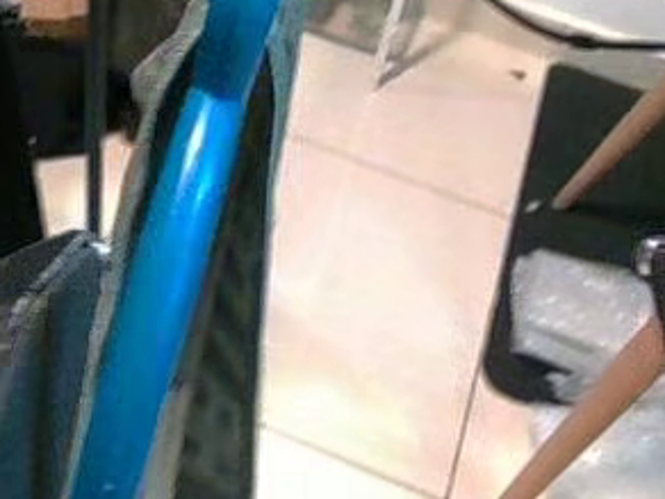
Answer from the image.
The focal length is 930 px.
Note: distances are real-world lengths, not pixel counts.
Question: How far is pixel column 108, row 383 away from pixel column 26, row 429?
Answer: 1.9 centimetres

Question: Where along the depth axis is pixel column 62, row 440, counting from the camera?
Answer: 9.5 centimetres

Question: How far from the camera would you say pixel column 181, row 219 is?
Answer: 9.6 centimetres

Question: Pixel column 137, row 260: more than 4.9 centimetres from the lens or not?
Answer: yes

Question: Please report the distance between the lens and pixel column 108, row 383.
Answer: 9.8 centimetres

